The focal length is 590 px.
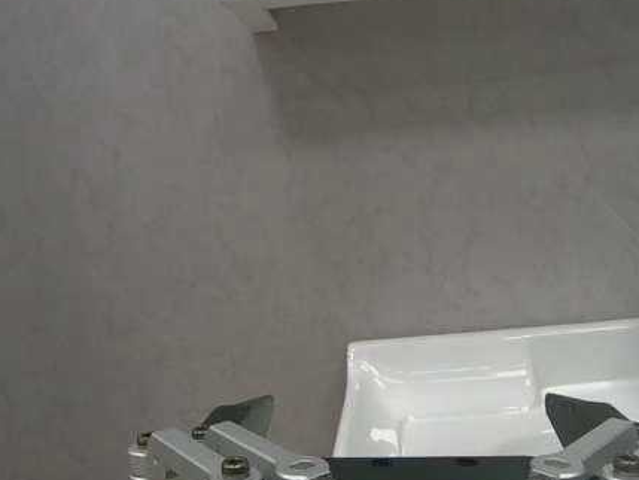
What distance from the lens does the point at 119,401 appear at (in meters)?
0.751

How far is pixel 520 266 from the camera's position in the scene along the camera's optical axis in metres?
0.670

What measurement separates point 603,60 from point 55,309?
0.702 metres

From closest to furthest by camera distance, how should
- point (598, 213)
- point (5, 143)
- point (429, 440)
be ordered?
point (429, 440), point (598, 213), point (5, 143)

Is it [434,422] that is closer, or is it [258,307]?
[434,422]

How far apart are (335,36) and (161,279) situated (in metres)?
0.346

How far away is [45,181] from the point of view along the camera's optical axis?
2.374ft

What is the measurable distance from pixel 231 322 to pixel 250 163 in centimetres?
19.1

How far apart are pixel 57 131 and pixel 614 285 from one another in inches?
26.45

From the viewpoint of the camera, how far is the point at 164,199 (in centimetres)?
70.9

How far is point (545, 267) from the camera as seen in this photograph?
66.7 centimetres

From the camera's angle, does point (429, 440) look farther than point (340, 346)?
No

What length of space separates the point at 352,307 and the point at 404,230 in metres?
0.111

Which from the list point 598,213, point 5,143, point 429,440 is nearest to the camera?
point 429,440

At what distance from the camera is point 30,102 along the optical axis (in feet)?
2.340

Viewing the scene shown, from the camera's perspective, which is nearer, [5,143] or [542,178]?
[542,178]

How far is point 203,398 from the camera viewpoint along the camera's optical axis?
738 mm

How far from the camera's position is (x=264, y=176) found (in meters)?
0.690

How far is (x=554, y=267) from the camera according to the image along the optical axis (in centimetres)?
66.5

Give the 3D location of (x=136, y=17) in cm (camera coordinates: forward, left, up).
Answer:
(68.5, 20.0, 24.5)

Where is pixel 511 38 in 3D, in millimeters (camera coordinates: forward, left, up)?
(637, -210, 221)

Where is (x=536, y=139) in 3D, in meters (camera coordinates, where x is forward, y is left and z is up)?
(0.648, -0.245, 0.114)

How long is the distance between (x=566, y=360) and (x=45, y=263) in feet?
2.060
